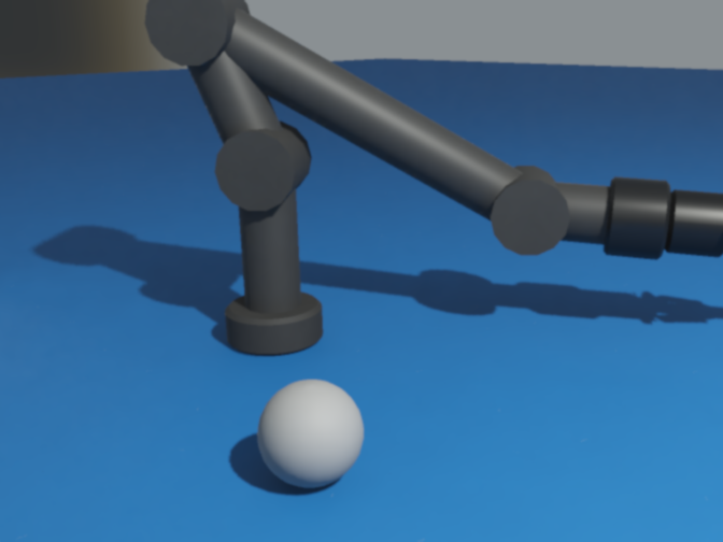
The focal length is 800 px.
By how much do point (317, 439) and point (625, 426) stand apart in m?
0.237

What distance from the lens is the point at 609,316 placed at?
0.779 meters

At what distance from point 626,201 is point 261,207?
0.306 metres

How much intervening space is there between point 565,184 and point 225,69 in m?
0.306

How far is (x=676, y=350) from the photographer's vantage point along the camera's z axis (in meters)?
0.697

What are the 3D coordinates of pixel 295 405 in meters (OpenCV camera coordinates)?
(-0.040, 0.081, 0.480)

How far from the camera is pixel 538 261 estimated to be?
96.2 cm

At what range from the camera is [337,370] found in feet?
2.213

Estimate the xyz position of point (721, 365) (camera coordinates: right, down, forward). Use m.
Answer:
(0.305, 0.080, 0.664)

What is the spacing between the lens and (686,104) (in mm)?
2679

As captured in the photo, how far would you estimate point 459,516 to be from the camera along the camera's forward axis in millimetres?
471

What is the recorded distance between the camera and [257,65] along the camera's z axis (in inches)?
25.72

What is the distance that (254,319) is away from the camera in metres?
0.698

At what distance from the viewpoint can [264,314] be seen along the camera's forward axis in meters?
0.708

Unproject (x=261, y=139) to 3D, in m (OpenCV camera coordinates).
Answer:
(-0.081, -0.108, 0.653)

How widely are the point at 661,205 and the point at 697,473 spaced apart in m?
0.238
